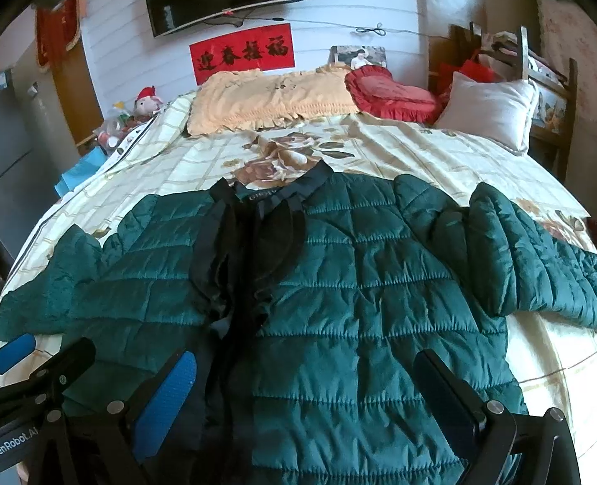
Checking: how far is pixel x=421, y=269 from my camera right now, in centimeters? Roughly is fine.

20

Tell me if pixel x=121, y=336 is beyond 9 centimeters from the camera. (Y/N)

Y

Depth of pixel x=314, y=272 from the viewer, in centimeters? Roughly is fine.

23

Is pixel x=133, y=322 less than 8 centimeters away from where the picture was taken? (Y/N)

N

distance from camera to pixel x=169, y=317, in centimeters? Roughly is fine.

20

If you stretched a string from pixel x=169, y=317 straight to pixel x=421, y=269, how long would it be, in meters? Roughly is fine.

0.22

